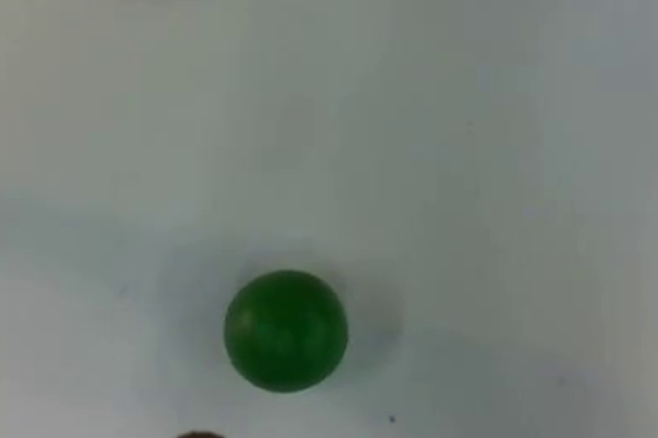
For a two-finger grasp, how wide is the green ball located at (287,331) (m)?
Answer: 0.044 meters
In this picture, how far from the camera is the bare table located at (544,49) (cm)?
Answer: 41.4 centimeters
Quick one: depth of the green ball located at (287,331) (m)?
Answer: 0.349 meters
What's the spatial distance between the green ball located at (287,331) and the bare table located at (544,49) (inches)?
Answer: 6.4 inches
